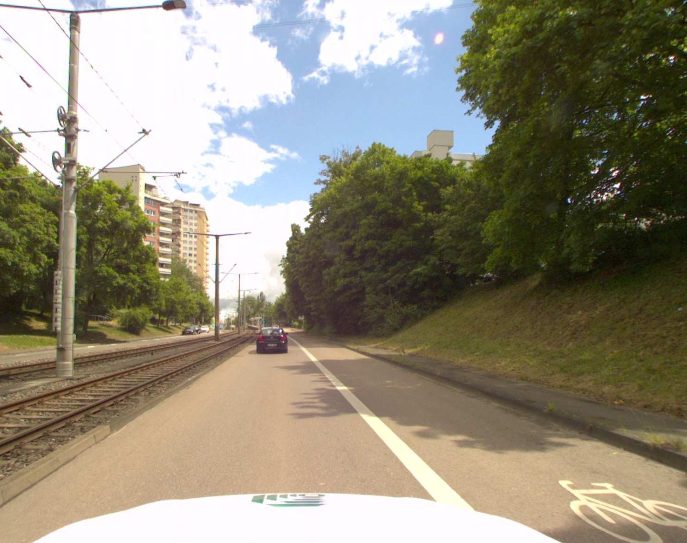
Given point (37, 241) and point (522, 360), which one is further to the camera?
point (37, 241)

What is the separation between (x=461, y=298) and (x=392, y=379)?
758 inches

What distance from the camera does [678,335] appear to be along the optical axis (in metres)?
10.6

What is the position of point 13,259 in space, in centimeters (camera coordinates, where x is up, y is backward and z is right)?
(65, -2057, -1640)

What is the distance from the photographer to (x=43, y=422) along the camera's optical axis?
21.3 feet

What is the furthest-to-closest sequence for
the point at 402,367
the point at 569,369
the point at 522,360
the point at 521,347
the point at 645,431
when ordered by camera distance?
the point at 402,367
the point at 521,347
the point at 522,360
the point at 569,369
the point at 645,431

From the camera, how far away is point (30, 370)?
46.2 ft

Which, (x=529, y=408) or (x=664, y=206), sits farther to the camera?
(x=664, y=206)

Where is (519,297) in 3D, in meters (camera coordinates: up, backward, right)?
(-1.28, -22.15, 7.88)

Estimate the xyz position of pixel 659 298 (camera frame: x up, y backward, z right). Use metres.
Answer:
(-0.77, -13.10, 8.11)

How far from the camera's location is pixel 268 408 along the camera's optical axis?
26.2 feet

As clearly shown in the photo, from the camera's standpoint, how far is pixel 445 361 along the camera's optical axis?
650 inches

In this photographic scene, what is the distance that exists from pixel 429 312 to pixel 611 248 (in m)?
14.1

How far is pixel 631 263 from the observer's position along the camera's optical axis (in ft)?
57.0

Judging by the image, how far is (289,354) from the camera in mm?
23046

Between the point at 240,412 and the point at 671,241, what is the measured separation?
50.6 feet

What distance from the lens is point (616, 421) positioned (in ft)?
21.0

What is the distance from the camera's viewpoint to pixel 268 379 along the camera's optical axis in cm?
1229

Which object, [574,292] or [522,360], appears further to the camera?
[574,292]

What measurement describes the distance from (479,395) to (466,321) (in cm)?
1330

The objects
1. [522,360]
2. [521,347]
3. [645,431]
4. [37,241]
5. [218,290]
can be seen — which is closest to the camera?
[645,431]

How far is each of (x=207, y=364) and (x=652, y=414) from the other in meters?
13.9

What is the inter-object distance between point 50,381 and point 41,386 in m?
0.88
